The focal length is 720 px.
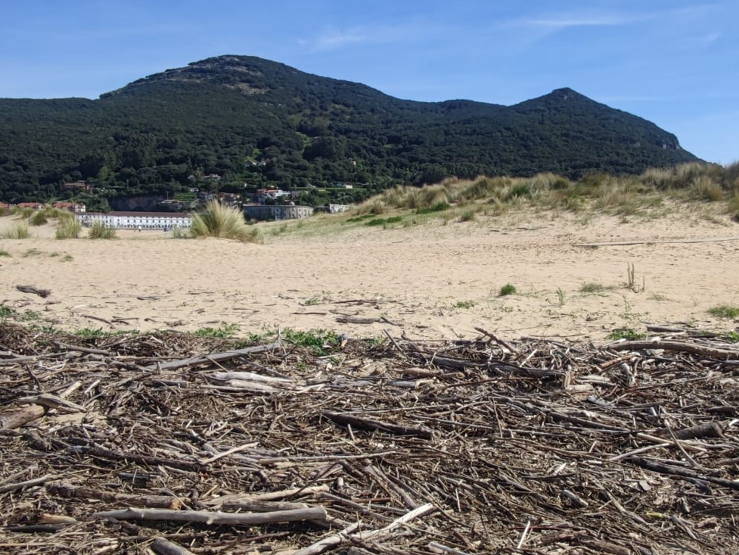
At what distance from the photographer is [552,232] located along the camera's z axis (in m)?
16.8

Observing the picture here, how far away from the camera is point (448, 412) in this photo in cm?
412

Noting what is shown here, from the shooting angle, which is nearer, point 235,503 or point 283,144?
point 235,503

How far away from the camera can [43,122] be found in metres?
78.0

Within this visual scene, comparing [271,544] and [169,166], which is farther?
[169,166]

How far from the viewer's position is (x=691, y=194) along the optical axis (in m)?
18.4

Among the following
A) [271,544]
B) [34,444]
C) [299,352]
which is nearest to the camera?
[271,544]

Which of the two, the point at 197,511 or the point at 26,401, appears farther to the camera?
the point at 26,401

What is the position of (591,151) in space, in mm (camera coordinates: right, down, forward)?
(22113, -12507, 70276)

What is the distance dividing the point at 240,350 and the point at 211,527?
2539 millimetres

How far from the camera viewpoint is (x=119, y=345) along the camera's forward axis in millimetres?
5843

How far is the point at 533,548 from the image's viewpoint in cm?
269

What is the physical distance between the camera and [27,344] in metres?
5.93

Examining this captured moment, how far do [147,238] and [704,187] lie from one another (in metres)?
14.0

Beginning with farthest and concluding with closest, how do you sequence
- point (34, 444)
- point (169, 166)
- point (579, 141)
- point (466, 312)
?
point (579, 141), point (169, 166), point (466, 312), point (34, 444)

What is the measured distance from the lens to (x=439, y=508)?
305 centimetres

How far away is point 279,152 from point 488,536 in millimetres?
68310

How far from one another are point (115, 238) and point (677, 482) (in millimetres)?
15112

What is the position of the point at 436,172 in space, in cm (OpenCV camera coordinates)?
(583, -897, 6184)

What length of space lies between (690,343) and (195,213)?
47.0ft

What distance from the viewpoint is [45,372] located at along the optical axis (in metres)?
5.12

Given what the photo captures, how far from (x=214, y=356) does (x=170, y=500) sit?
221 cm

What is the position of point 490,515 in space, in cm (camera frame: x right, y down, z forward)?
(51, 101, 299)
